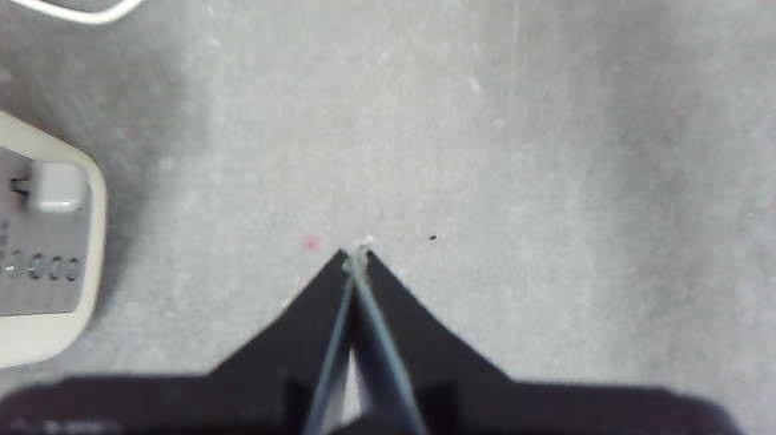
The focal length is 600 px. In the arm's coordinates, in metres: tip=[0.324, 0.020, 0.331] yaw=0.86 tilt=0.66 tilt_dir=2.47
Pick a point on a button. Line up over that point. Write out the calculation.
Button: pixel (55, 185)
Going straight down, the gripper lands at: (368, 316)
Gap right in the picture ≈ -0.164 m
Gap up in the picture ≈ 0.060 m
Picture right, in the arm's axes = (cos(yaw), sin(yaw)) = (cos(0.86), sin(0.86)) = (0.652, 0.758)
Picture up, in the arm's axes = (-sin(yaw), cos(yaw)) = (-0.758, 0.652)
Move = gap right × picture right + gap up × picture up = -0.164 × (0.652, 0.758) + 0.060 × (-0.758, 0.652) = (-0.152, -0.085) m
Goal = tip + move = (0.324, 0.020) + (-0.152, -0.085) = (0.172, -0.065) m
Distance to move = √((-0.152)² + (-0.085)²) = 0.174 m
Lined up to begin with (within 0.02 m)? 0.174 ≥ 0.02, so no
